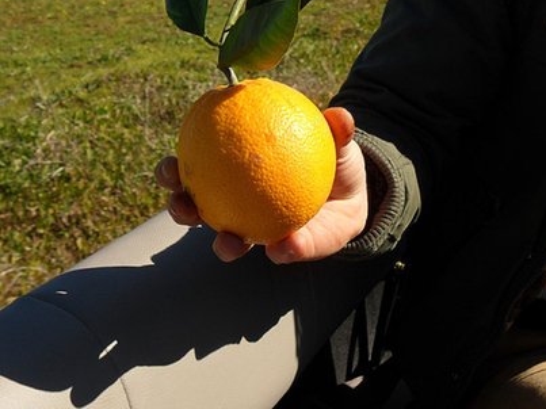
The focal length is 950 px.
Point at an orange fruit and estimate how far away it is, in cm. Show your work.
Location: (256, 159)
Endpoints: (218, 87), (293, 230)
Apparent size = √((293 - 218)² + (230 - 87)²) = 161 px
True size ≈ 8.3 cm
Distance = focal length · true size / apparent size = 950 · 8.3 / 161 = 49.0 cm
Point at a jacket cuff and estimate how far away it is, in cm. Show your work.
Location: (390, 202)
Endpoints: (378, 255), (392, 144)
Apparent size = √((392 - 378)² + (255 - 144)²) = 112 px
True size ≈ 7.2 cm
Distance = focal length · true size / apparent size = 950 · 7.2 / 112 = 61.1 cm
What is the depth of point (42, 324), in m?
0.522
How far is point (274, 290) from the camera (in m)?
0.619
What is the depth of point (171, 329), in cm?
55.8
